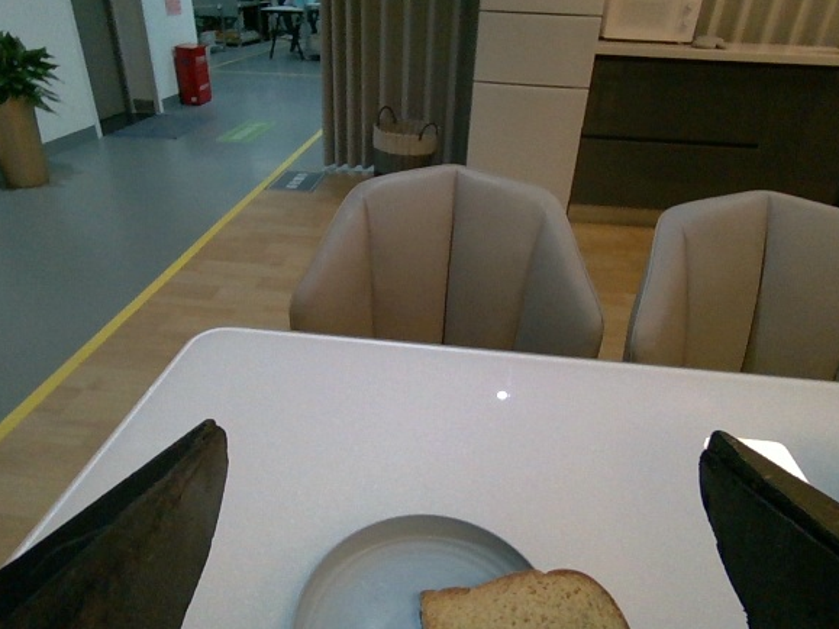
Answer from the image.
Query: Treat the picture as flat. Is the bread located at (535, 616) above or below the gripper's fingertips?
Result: below
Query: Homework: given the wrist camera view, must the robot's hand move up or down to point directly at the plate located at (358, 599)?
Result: down
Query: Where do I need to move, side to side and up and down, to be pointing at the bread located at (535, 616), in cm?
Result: right: 8.2, down: 31.6
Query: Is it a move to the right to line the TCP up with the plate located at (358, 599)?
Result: no
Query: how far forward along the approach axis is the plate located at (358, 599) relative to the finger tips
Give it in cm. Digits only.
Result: 21.0
